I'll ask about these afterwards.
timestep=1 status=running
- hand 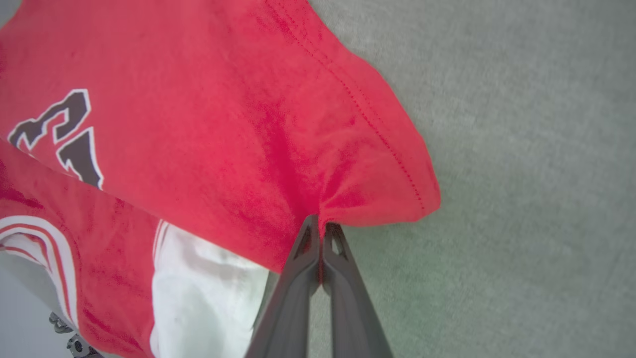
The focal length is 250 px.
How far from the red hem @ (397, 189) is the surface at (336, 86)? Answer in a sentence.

The vector from the surface at (336, 86) to the red hem @ (397, 189) has a length of 6 cm.

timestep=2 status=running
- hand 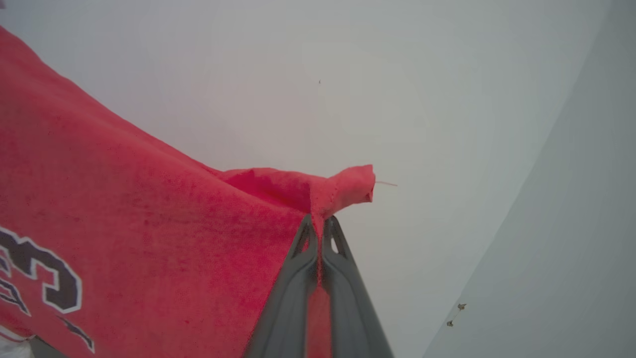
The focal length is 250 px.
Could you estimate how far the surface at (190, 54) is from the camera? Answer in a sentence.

The z-distance from the camera to the surface at (190, 54) is 33 cm.

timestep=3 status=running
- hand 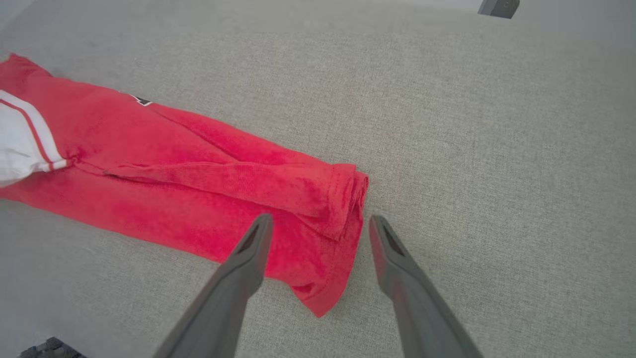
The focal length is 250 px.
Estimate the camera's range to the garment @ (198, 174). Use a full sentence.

The distance from the camera to the garment @ (198, 174) comes out to 20 cm.

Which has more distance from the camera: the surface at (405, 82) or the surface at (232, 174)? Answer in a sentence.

Seen from the camera, of the surface at (232, 174) and the surface at (405, 82) the further one is the surface at (405, 82).

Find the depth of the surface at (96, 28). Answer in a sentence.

Seen from the camera, the surface at (96, 28) lies at a depth of 34 cm.

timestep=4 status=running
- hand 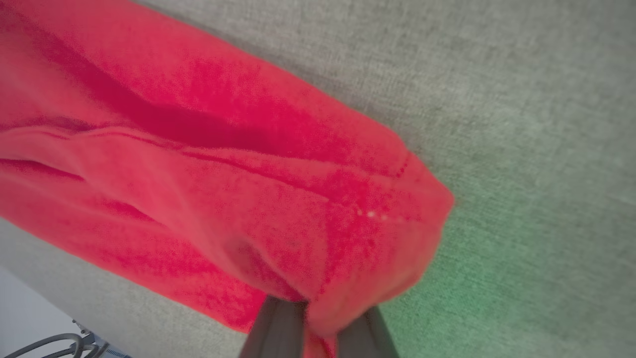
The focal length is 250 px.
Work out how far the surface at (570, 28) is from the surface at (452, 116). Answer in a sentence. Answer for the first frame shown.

The estimated distance from the surface at (452, 116) to the surface at (570, 28) is 8 cm.

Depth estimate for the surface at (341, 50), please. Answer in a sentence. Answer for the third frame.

Seen from the camera, the surface at (341, 50) lies at a depth of 27 cm.

